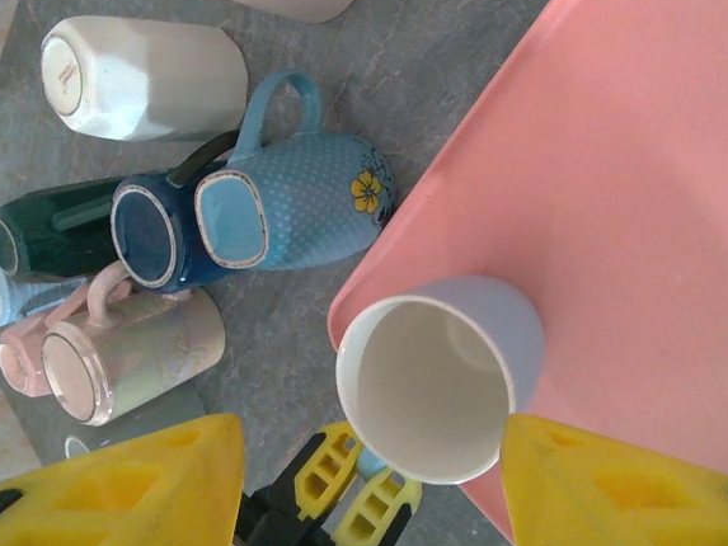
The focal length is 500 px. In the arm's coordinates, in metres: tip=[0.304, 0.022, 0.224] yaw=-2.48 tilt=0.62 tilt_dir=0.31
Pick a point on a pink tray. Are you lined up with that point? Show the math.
Pink tray: pixel (601, 182)
Spot straight below the gripper: (590, 234)
Gap right in the picture: about 0.002 m
Gap up in the picture: about 0.027 m
Picture right, in the arm's axes = (cos(yaw), sin(yaw)) = (cos(-2.48), sin(-2.48)) = (-0.789, -0.614)
Picture up, in the arm's axes = (-sin(yaw), cos(yaw)) = (0.614, -0.789)
Move = gap right * picture right + gap up * picture up = 0.002 * (-0.789, -0.614) + 0.027 * (0.614, -0.789) = (0.015, -0.023) m
Target = tip + move = (0.304, 0.022) + (0.015, -0.023) = (0.319, -0.001) m
Length of the move = sqrt(0.015^2 + (-0.023)^2) = 0.027 m
Lined up (within 0.02 m)? 0.027 >= 0.02, so no
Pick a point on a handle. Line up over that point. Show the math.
Handle: pixel (248, 146)
Spot straight below the gripper: (590, 234)
Gap right in the picture: about -0.157 m
Gap up in the picture: about 0.045 m
Picture right, in the arm's axes = (cos(yaw), sin(yaw)) = (cos(-2.48), sin(-2.48)) = (-0.789, -0.614)
Picture up, in the arm's axes = (-sin(yaw), cos(yaw)) = (0.614, -0.789)
Move = gap right * picture right + gap up * picture up = -0.157 * (-0.789, -0.614) + 0.045 * (0.614, -0.789) = (0.152, 0.061) m
Target = tip + move = (0.304, 0.022) + (0.152, 0.061) = (0.456, 0.083) m
Length of the move = sqrt(0.152^2 + 0.061^2) = 0.164 m
Lined up to begin with (within 0.02 m)? 0.164 >= 0.02, so no
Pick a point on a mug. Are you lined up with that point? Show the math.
Mug: pixel (305, 201)
Spot straight below the gripper: (590, 234)
Gap right in the picture: about -0.123 m
Gap up in the picture: about 0.017 m
Picture right, in the arm's axes = (cos(yaw), sin(yaw)) = (cos(-2.48), sin(-2.48)) = (-0.789, -0.614)
Picture up, in the arm's axes = (-sin(yaw), cos(yaw)) = (0.614, -0.789)
Move = gap right * picture right + gap up * picture up = -0.123 * (-0.789, -0.614) + 0.017 * (0.614, -0.789) = (0.107, 0.062) m
Target = tip + move = (0.304, 0.022) + (0.107, 0.062) = (0.411, 0.084) m
Length of the move = sqrt(0.107^2 + 0.062^2) = 0.124 m
Lined up (within 0.02 m)? 0.124 >= 0.02, so no
